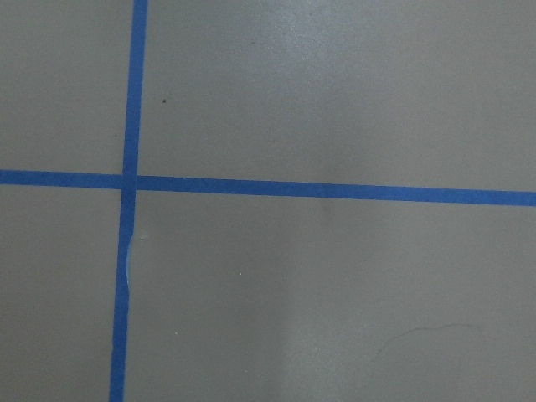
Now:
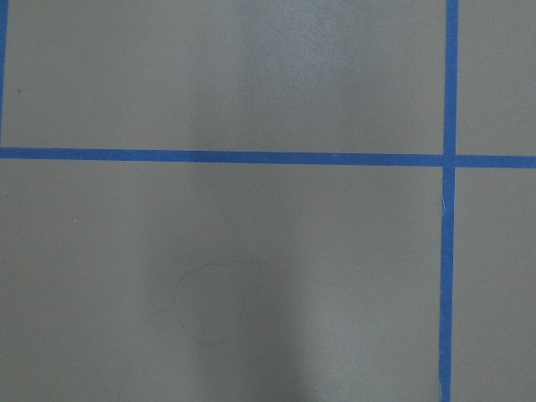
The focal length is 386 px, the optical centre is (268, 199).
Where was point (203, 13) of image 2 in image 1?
[406, 14]
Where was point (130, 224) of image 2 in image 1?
[312, 278]
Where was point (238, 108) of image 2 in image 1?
[449, 134]
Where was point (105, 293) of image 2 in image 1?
[279, 366]
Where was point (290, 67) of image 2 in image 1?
[511, 87]
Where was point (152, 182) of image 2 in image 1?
[341, 225]
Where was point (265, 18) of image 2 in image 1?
[481, 25]
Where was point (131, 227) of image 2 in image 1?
[314, 281]
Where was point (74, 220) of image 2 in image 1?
[238, 272]
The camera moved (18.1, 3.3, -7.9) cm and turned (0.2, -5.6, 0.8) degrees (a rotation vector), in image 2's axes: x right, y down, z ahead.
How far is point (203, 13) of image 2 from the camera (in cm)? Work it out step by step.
Same point in image 1: (406, 14)
Lens distortion: small
With the camera's turn undone = (406, 14) rotated by (-0.2, 5.6, -0.8) degrees = (447, 6)
Shift in x = 447 - 203 = 244 px
Pixels from centre = 447 - 268 = 179 px
Depth = (focal length * move right - pixels from centre * move ahead) / shift = (386 * 18.1 - 179 * (-7.9)) / 244 = (6986.6 - (-1414.1)) / 244 = 8400.7 / 244 = 34.4 cm
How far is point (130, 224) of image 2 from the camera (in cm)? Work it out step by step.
Same point in image 1: (312, 278)
Lens distortion: small
With the camera's turn undone = (312, 278) rotated by (-0.2, 5.6, -0.8) degrees = (352, 280)
Shift in x = 352 - 130 = 222 px
Pixels from centre = 352 - 268 = 84 px
Depth = (focal length * move right - pixels from centre * move ahead) / shift = (386 * 18.1 - 84 * (-7.9)) / 222 = (6986.6 - (-663.6)) / 222 = 7650.2 / 222 = 34.5 cm
